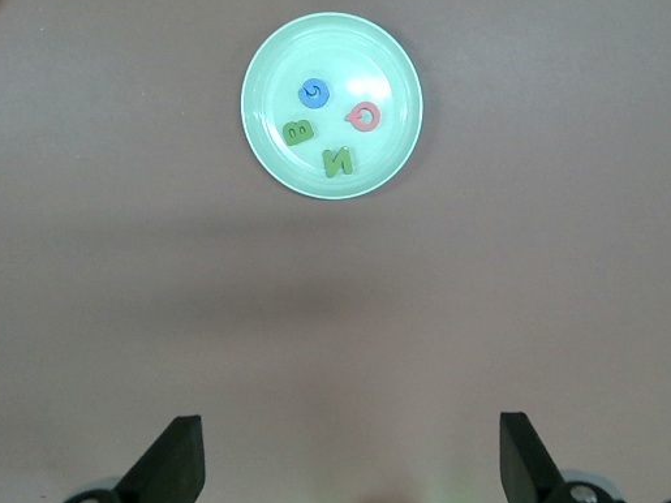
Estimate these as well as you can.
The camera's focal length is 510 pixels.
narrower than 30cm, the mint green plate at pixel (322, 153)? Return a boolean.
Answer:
true
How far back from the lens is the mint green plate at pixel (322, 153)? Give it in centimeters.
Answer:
Roughly 57.8cm from the viewpoint.
